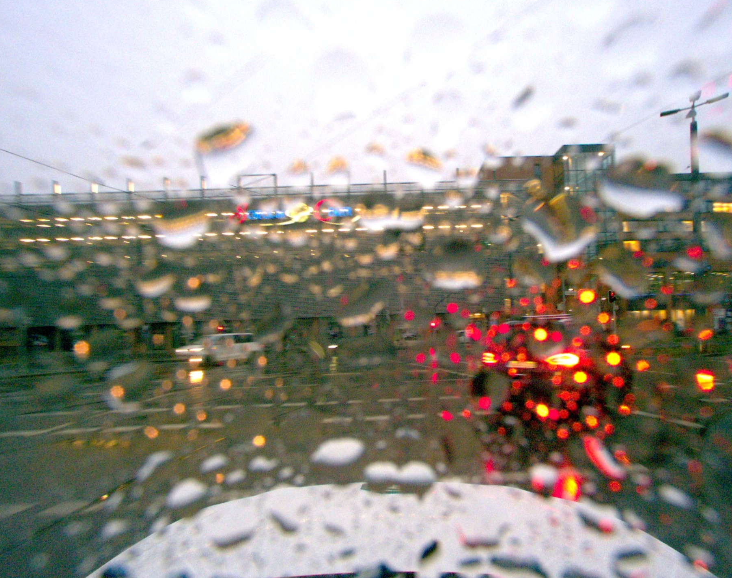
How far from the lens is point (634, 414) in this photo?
21.6ft

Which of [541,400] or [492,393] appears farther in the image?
[492,393]

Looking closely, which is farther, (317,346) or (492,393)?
(317,346)

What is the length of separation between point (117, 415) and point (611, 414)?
9158 millimetres

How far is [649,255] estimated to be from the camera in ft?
202

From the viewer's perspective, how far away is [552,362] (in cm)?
592

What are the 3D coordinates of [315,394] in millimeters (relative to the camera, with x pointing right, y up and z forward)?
(-1234, -2586, 9635)

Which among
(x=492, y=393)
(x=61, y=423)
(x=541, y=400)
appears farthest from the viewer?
(x=61, y=423)

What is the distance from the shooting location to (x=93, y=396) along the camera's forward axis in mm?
10607

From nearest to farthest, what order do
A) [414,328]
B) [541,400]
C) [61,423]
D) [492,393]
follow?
[541,400] → [492,393] → [61,423] → [414,328]

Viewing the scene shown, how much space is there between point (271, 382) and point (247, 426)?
5.76 meters

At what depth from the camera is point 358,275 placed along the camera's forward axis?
5718 cm

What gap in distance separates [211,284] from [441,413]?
56.3m

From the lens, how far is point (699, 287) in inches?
731

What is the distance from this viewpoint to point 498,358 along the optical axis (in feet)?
21.9

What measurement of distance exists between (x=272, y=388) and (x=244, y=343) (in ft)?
48.8

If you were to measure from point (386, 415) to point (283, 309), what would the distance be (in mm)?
51794

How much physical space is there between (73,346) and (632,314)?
3339 inches

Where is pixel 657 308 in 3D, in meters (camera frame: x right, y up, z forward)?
(46.63, -3.09, 60.53)

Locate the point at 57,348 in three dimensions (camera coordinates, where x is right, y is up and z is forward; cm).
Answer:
(-4428, -860, 5861)

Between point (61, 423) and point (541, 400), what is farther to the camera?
point (61, 423)

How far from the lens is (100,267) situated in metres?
59.0

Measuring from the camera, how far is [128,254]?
59.2 metres
